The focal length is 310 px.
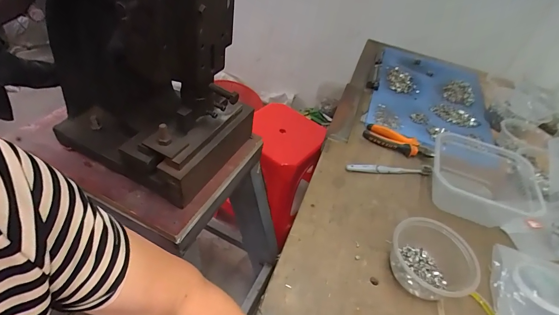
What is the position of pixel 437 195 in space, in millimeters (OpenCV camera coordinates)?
(278, 67, 541)

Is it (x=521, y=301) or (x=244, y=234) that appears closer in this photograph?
(x=521, y=301)

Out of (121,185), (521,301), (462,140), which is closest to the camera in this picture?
(521,301)

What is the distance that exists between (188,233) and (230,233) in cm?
55.9

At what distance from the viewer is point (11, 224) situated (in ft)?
0.64

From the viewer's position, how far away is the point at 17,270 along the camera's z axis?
0.663 feet

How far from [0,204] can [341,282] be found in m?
0.39

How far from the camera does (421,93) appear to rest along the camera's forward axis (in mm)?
851

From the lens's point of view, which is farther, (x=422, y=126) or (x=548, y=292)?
(x=422, y=126)

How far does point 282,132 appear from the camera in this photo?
106.1cm

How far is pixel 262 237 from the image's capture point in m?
0.89

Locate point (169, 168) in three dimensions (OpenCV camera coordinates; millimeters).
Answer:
(-173, 17, 482)

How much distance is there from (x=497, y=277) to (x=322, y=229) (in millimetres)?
260

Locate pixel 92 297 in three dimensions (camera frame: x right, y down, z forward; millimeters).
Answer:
(-160, 119, 262)

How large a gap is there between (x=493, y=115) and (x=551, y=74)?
0.61 m

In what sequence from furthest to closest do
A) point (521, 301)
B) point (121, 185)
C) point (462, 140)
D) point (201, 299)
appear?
point (462, 140), point (121, 185), point (521, 301), point (201, 299)

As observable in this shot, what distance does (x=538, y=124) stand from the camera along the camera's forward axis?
0.75 metres

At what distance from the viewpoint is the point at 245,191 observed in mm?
777

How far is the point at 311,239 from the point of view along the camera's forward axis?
0.48 metres

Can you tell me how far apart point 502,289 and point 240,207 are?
0.59 meters

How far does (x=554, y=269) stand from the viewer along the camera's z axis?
0.46 metres

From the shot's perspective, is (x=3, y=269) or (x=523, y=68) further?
(x=523, y=68)

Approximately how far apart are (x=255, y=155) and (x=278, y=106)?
1.695ft
